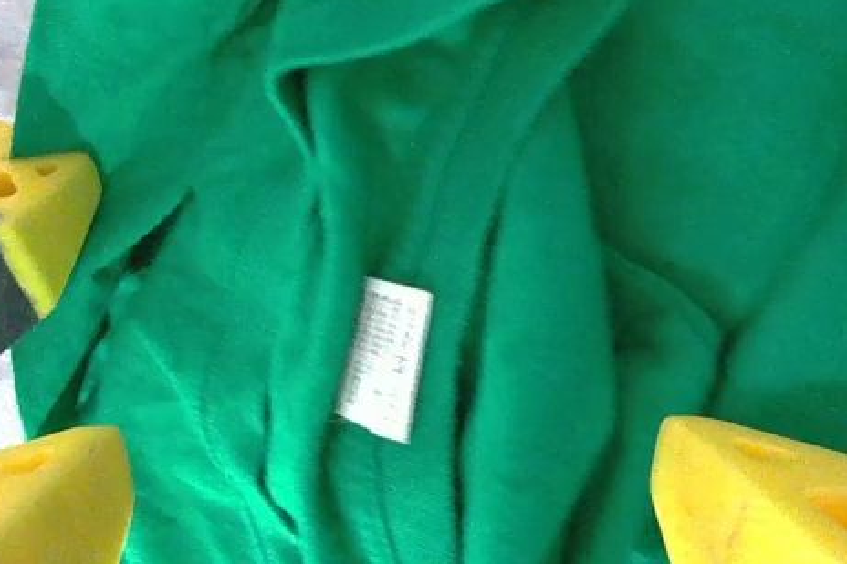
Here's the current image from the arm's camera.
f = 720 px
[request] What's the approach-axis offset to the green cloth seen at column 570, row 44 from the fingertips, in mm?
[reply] 65 mm
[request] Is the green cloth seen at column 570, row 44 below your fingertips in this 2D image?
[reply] no
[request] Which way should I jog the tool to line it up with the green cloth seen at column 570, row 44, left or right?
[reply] right
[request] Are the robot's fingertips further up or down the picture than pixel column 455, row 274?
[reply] down
